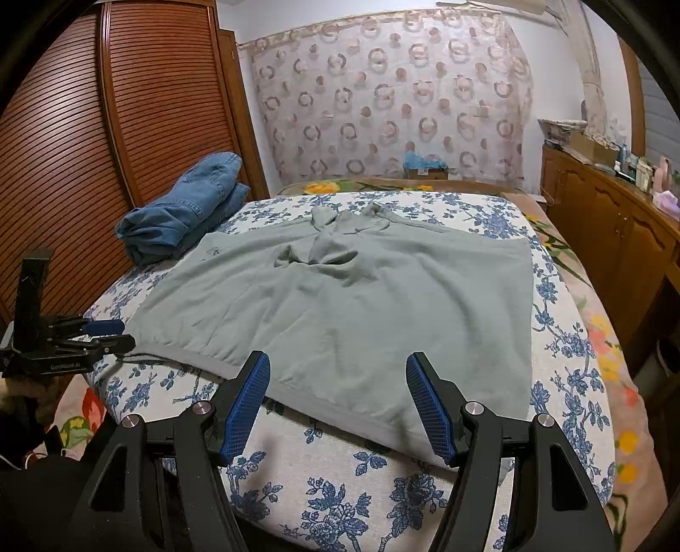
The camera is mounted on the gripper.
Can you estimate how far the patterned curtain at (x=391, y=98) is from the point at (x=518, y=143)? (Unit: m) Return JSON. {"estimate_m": 1.046}
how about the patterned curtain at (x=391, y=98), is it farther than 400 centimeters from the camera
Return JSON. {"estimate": false}
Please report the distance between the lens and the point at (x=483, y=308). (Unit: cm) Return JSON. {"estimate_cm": 17.1}
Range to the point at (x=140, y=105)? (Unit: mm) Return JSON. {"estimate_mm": 680}
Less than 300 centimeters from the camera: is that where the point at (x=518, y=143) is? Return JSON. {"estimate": true}
